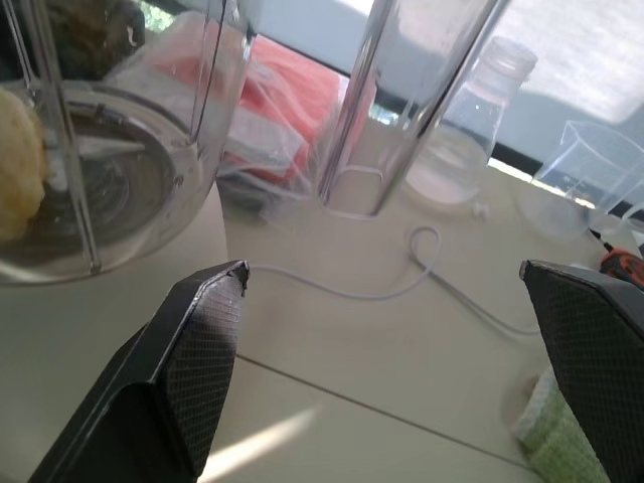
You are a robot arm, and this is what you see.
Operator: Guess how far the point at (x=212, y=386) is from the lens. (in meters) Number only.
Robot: 0.075
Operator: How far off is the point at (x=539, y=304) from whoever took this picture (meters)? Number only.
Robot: 0.093
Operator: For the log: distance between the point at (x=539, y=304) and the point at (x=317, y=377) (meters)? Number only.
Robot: 0.206
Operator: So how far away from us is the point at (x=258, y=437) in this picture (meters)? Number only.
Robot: 0.240
